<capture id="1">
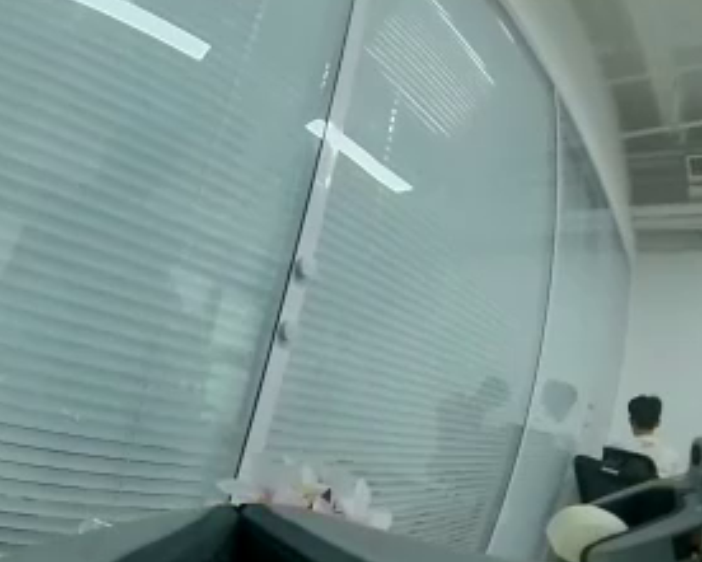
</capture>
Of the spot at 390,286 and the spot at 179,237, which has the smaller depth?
The spot at 179,237.
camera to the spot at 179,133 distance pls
Close to 44.7 cm.
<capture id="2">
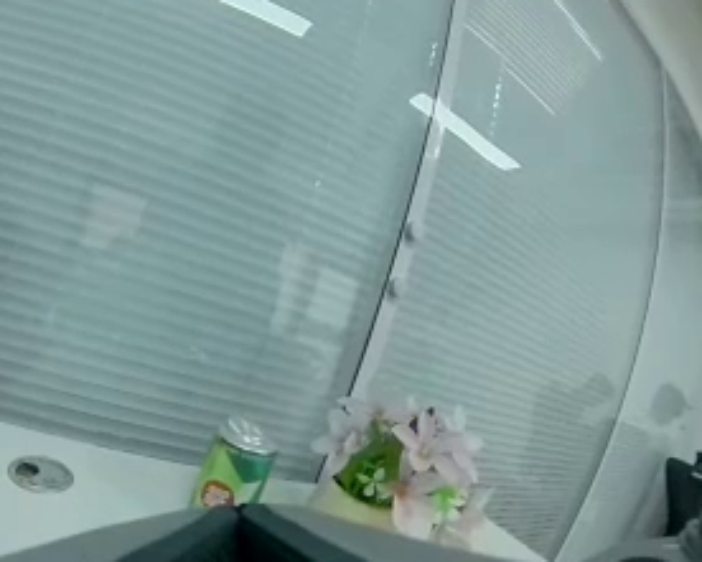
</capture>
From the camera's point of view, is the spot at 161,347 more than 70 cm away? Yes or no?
No.
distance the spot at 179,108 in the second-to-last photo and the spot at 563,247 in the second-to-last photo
Somewhere around 152.9 cm.
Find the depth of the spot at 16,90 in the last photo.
Close to 34.8 cm.
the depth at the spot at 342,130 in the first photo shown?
The depth is 64.4 cm.
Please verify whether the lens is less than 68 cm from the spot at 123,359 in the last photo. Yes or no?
Yes.
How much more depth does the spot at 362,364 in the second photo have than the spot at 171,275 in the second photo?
That's about 14.8 cm.
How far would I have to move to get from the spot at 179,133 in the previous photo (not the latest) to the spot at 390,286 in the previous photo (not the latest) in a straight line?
Straight line: 45.1 cm.
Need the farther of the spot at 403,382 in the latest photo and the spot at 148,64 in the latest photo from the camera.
Farther: the spot at 403,382 in the latest photo
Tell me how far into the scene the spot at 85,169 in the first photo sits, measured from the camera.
It's about 36.4 cm away.
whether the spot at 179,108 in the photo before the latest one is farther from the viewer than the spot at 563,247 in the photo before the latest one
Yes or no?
No.
